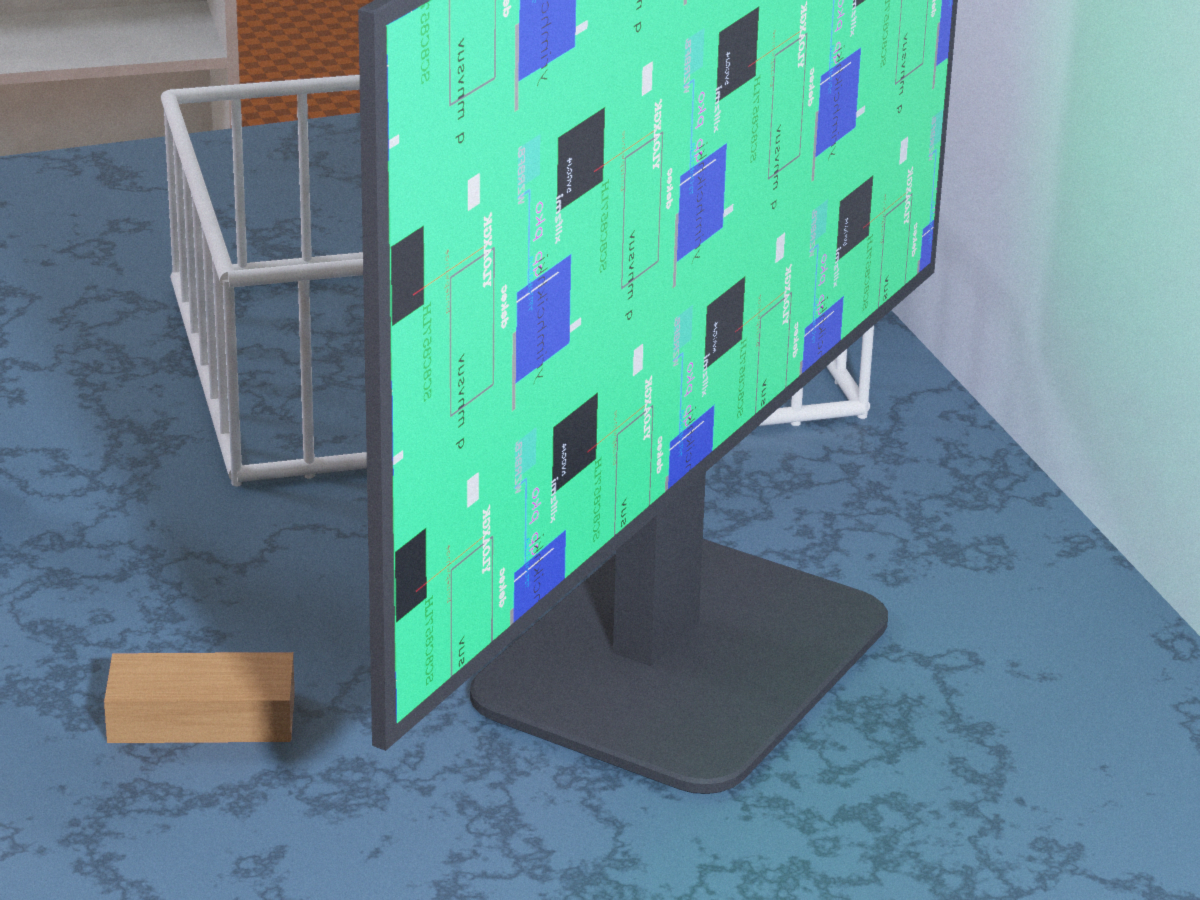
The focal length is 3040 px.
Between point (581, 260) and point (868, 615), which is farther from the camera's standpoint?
point (868, 615)

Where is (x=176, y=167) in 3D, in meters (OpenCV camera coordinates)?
(-0.282, -0.188, 2.026)

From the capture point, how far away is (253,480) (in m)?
1.888

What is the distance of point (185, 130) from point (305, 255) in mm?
169

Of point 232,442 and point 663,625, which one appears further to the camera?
point 232,442

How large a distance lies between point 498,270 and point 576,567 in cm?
21.7

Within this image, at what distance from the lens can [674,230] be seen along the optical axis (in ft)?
5.104

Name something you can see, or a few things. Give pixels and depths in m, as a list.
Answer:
- monitor (622, 347): 1.541 m

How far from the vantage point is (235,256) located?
7.100 ft

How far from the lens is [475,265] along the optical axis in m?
1.386

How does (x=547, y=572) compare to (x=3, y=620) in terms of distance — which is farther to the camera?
(x=3, y=620)

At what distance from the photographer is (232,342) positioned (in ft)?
6.028

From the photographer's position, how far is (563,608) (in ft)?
5.763

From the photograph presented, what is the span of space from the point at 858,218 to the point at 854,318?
67 millimetres

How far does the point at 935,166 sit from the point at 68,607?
582 millimetres

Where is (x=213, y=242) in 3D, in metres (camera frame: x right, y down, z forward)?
(-0.236, -0.127, 1.853)

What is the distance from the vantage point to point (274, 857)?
1565 millimetres

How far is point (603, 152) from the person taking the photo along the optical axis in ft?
4.804
